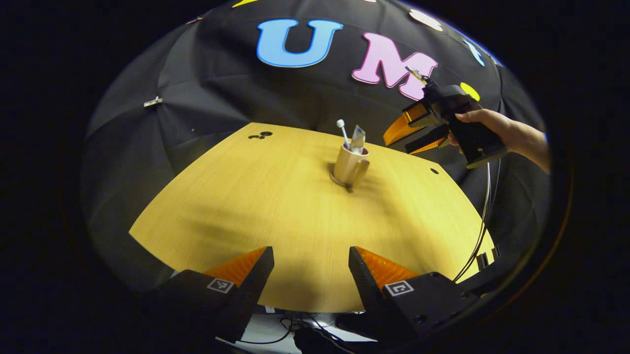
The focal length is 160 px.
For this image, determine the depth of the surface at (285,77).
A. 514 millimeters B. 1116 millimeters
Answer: A
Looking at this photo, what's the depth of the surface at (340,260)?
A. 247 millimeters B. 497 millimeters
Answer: A
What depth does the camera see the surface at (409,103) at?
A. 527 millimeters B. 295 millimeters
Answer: A
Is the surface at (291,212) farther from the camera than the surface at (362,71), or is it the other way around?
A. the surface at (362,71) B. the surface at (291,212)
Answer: A
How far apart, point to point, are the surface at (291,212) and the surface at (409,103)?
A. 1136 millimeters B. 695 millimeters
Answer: B
